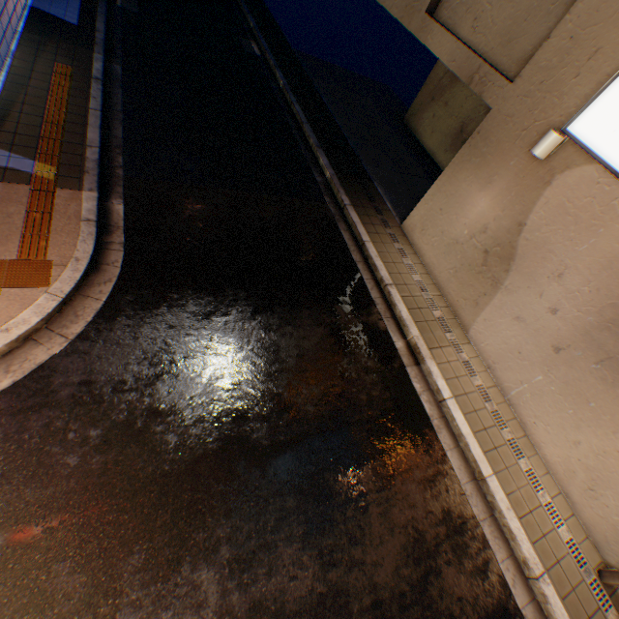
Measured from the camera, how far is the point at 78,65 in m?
7.50

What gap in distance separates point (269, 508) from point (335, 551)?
1025mm

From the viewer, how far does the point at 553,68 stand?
555 centimetres

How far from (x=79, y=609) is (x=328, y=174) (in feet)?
31.8

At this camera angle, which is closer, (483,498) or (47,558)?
(47,558)

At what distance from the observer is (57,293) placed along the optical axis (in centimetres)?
432

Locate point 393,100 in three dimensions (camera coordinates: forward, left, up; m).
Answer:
(16.08, -4.35, 10.88)

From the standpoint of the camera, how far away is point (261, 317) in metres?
5.64

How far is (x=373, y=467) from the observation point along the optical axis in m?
4.85

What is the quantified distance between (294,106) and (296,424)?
1085 cm

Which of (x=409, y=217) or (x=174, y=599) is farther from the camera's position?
(x=409, y=217)

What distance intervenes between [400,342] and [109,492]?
5400mm

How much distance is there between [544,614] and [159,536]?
5.58 m

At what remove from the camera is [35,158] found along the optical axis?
18.0 feet

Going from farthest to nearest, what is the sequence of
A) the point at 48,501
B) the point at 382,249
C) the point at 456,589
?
the point at 382,249 > the point at 456,589 > the point at 48,501

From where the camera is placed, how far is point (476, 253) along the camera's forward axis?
22.9 ft

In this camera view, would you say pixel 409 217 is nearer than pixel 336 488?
No

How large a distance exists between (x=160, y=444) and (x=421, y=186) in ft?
36.8

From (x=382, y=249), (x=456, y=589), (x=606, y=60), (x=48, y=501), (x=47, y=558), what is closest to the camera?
(x=47, y=558)

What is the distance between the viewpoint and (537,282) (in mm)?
5934

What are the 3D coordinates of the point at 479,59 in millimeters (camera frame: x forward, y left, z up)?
(6742, -3698, 5446)

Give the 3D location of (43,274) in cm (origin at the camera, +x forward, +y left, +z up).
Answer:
(439, 378, 50)

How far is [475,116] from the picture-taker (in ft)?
37.7
